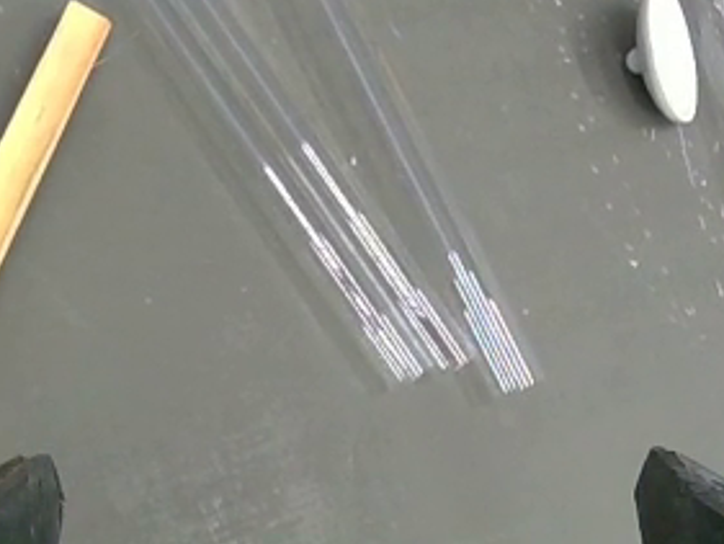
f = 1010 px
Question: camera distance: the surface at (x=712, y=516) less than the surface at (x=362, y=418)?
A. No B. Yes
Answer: B

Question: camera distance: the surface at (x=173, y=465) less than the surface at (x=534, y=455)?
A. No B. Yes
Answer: B

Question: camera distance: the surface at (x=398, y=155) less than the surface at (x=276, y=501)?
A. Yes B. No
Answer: B

